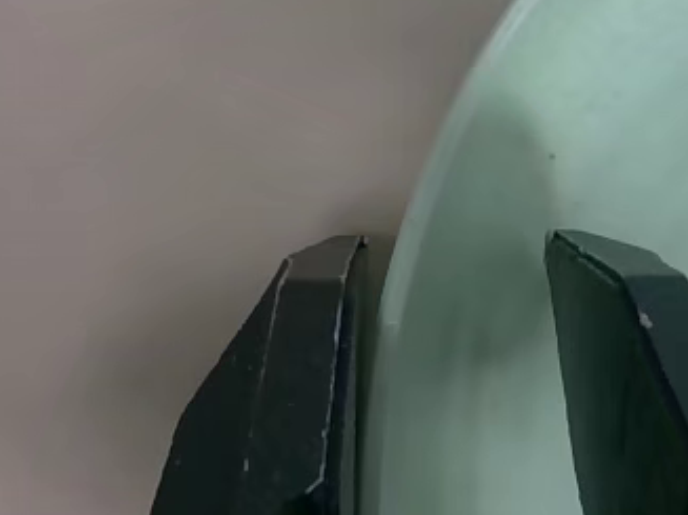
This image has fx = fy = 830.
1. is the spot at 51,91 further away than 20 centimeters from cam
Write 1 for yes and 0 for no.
0
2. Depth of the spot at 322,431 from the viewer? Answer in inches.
About 2.6 inches.
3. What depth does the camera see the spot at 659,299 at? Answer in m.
About 0.078 meters.
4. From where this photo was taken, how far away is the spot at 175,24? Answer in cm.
About 10.6 centimeters.
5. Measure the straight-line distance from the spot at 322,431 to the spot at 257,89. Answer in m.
About 0.055 meters.
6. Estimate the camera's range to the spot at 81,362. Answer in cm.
About 10.0 centimeters.
